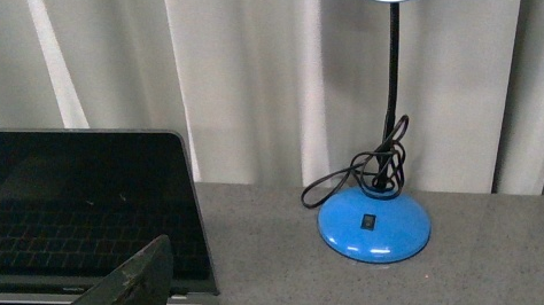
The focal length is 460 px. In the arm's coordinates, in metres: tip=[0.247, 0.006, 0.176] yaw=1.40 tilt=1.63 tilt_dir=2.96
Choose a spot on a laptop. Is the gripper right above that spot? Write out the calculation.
Laptop: pixel (62, 233)
Spot straight below the gripper: below the picture
Gap right in the picture ≈ -0.245 m
Gap up in the picture ≈ 0.259 m
Picture right, in the arm's axes = (cos(yaw), sin(yaw)) = (cos(1.40), sin(1.40)) = (0.170, 0.985)
Picture up, in the arm's axes = (-sin(yaw), cos(yaw)) = (-0.985, 0.170)
Move = gap right * picture right + gap up * picture up = -0.245 * (0.170, 0.985) + 0.259 * (-0.985, 0.170) = (-0.297, -0.197) m
New position = tip + move = (0.247, 0.006) + (-0.297, -0.197) = (-0.050, -0.191) m
Length of the move = sqrt((-0.297)^2 + (-0.197)^2) = 0.356 m
Lined up (within 0.02 m)? 0.356 >= 0.02, so no
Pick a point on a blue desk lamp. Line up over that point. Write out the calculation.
Blue desk lamp: pixel (377, 223)
Spot straight below the gripper: below the picture
Gap right in the picture ≈ 0.059 m
Gap up in the picture ≈ 0.354 m
Picture right, in the arm's axes = (cos(yaw), sin(yaw)) = (cos(1.40), sin(1.40)) = (0.170, 0.985)
Picture up, in the arm's axes = (-sin(yaw), cos(yaw)) = (-0.985, 0.170)
Move = gap right * picture right + gap up * picture up = 0.059 * (0.170, 0.985) + 0.354 * (-0.985, 0.170) = (-0.339, 0.118) m
New position = tip + move = (0.247, 0.006) + (-0.339, 0.118) = (-0.092, 0.124) m
Length of the move = sqrt((-0.339)^2 + 0.118^2) = 0.359 m
Already lined up (within 0.02 m)? 0.359 >= 0.02, so no
